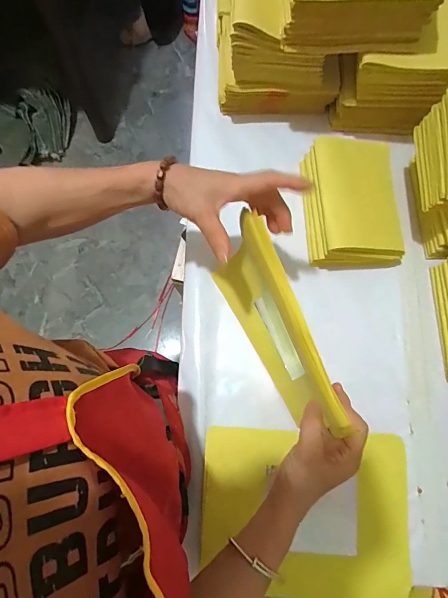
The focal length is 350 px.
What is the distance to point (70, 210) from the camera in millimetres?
347

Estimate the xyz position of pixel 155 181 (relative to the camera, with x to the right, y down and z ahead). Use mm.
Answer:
(-65, -112, 335)

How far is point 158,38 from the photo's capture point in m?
1.812

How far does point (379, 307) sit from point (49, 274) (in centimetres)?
135.7

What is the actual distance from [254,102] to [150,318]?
1008mm

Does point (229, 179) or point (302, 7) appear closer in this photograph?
point (229, 179)

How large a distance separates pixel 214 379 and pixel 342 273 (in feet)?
0.770

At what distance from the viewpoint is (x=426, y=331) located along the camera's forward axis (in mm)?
493

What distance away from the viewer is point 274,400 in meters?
0.442

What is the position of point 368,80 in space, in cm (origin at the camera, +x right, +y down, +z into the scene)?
(18.8, -28.3, 45.9)

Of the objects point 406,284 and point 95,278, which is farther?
point 95,278

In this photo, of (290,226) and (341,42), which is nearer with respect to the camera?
(290,226)

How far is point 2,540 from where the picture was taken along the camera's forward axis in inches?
6.18

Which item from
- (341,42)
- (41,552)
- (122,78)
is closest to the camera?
(41,552)

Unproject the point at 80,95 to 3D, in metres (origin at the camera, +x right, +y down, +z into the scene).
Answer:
(-0.832, -1.181, 2.049)

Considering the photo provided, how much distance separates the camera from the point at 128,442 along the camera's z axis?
0.814 ft

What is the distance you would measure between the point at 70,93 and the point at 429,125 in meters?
2.172

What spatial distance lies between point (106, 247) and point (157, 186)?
47.97 inches

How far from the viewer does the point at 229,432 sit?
1.379ft

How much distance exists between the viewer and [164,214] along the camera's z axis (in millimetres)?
1570

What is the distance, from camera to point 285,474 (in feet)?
1.066

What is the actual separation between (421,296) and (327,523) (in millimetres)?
324

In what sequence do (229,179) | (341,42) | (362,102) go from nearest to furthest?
1. (229,179)
2. (341,42)
3. (362,102)
